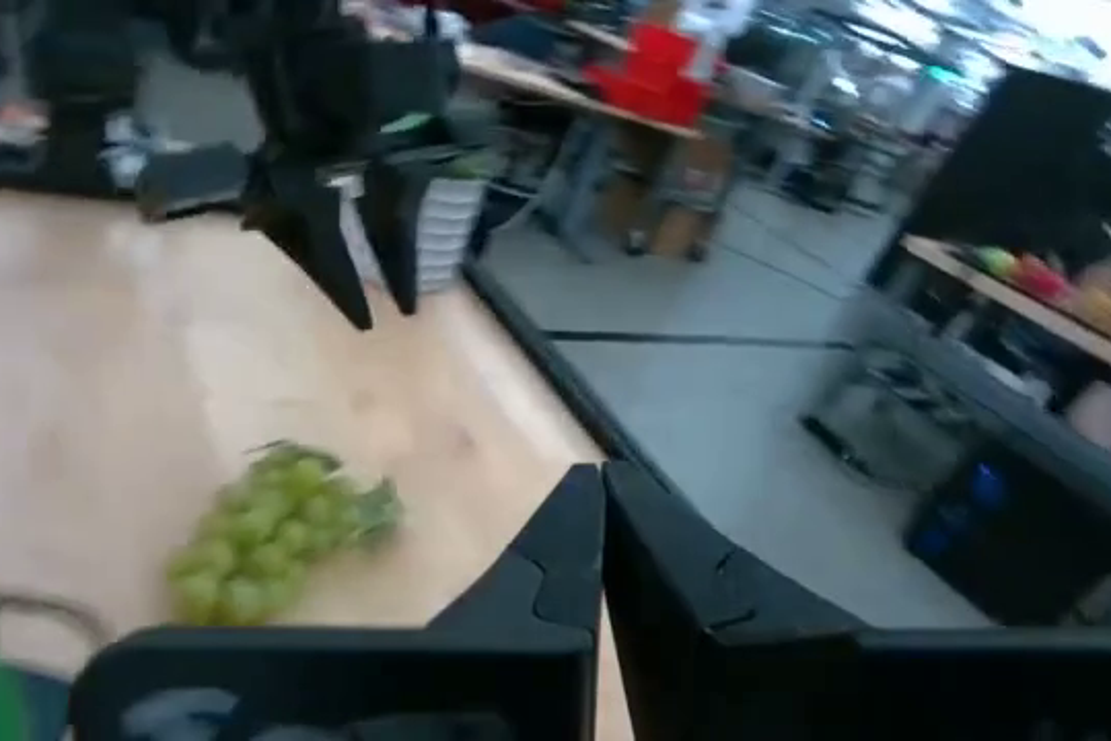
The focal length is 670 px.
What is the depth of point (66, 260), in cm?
52.4
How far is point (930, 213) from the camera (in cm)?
263.2
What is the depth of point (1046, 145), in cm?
239.1
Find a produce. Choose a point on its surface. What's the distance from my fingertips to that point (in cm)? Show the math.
Where the fingertips would meet: at (596, 487), depth ~ 10.9 cm
Produce: at (293, 513), depth ~ 35.8 cm
Ahead = object depth - fingertip depth = 35.8 - 10.9 = 24.9 cm
Right of the fingertips ~ -13.9 cm
Down from the fingertips ~ 5.7 cm
Total distance = sqrt(ahead**2 + right**2 + down**2) = sqrt(24.9**2 + (-13.9)**2 + 5.7**2) = 29.1 cm
